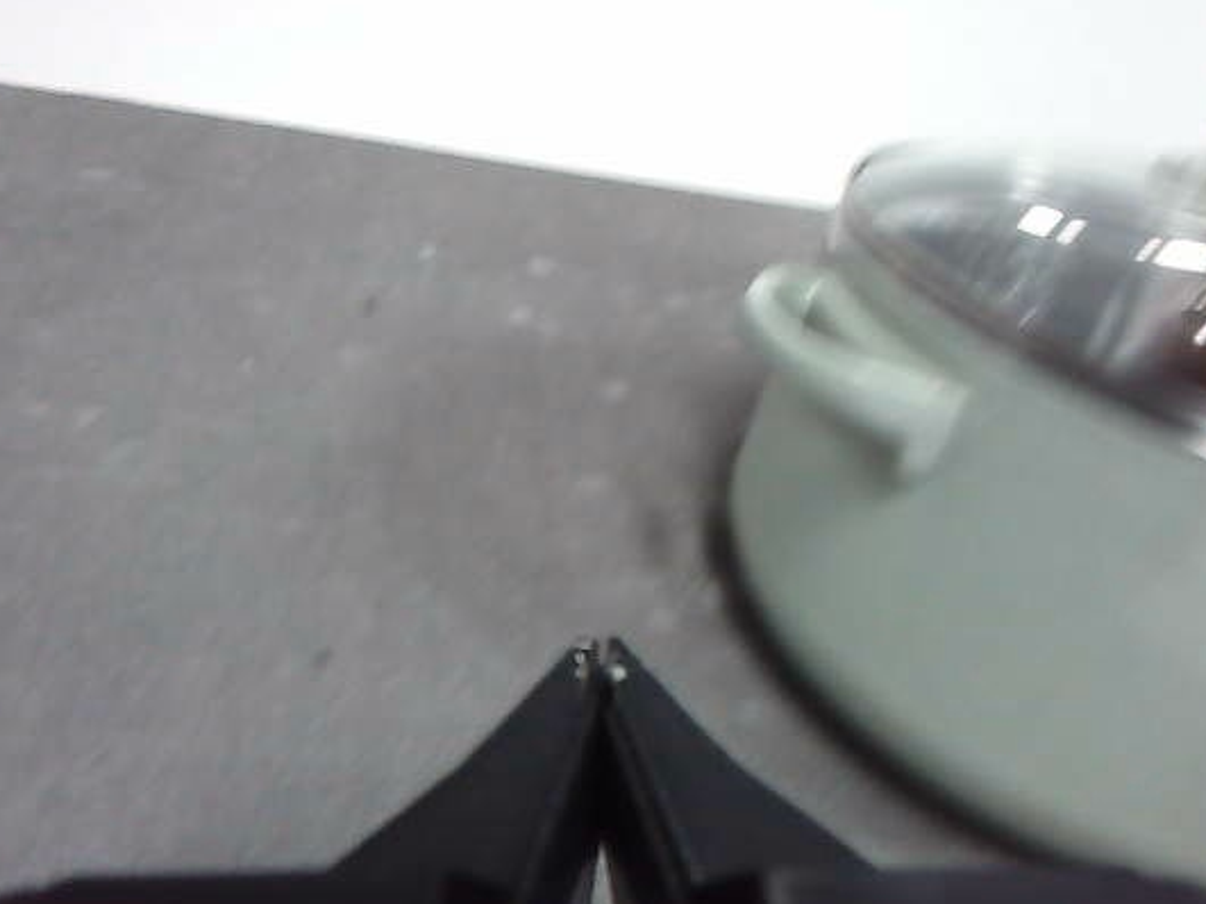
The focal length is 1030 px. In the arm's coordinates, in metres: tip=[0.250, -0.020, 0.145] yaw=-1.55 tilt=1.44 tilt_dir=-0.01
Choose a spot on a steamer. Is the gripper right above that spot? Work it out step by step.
Steamer: pixel (1036, 578)
Going straight down, the gripper lands: below the picture
Error right in the picture ≈ 0.115 m
Error up in the picture ≈ 0.100 m
Picture right, in the arm's axes = (cos(yaw), sin(yaw)) = (cos(-1.55), sin(-1.55)) = (0.021, -1.000)
Picture up, in the arm's axes = (-sin(yaw), cos(yaw)) = (1.000, 0.021)
Move = error right × picture right + error up × picture up = 0.115 × (0.021, -1.000) + 0.100 × (1.000, 0.021) = (0.102, -0.113) m
Goal = tip + move = (0.250, -0.020) + (0.102, -0.113) = (0.352, -0.133) m
Distance to move = √(0.102² + (-0.113)²) = 0.152 m
Lined up (within 0.02 m)? 0.152 ≥ 0.02, so no
